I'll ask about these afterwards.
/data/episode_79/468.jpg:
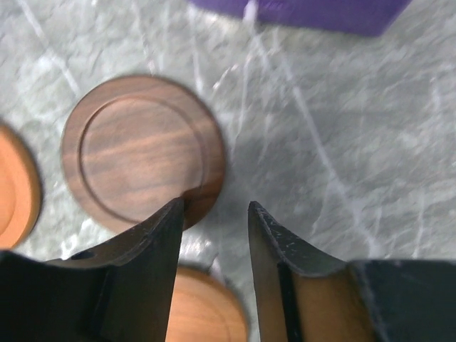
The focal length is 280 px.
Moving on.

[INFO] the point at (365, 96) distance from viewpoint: 145 mm.
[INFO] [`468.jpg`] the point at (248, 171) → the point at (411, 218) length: 96 mm.
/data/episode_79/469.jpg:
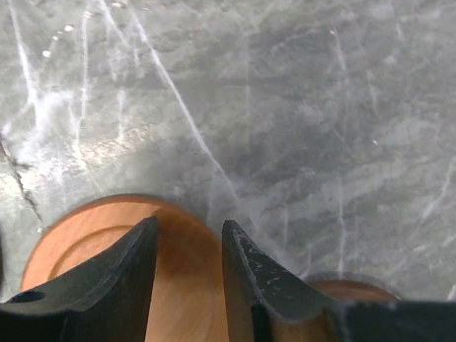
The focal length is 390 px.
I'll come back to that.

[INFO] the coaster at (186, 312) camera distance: 156 mm.
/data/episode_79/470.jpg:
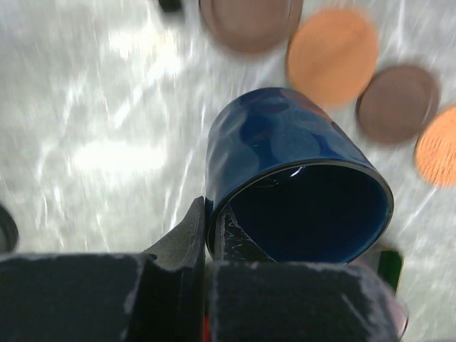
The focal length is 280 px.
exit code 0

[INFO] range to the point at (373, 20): 257 mm.
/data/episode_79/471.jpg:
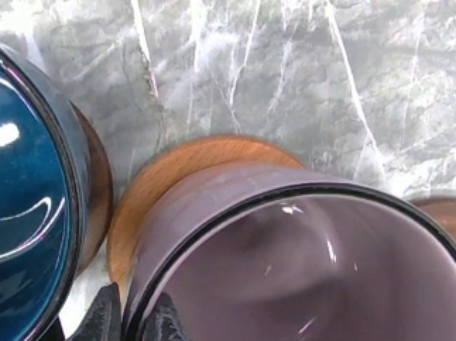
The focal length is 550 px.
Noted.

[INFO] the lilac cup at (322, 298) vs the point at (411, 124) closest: The lilac cup at (322, 298).
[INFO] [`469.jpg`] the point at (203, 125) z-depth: 155 mm.
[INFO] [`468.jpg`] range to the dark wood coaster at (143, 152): 154 mm.
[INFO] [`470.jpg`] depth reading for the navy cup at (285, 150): 115 mm.
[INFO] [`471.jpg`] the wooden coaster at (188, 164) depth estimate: 207 mm.
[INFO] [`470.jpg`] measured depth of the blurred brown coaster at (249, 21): 243 mm.
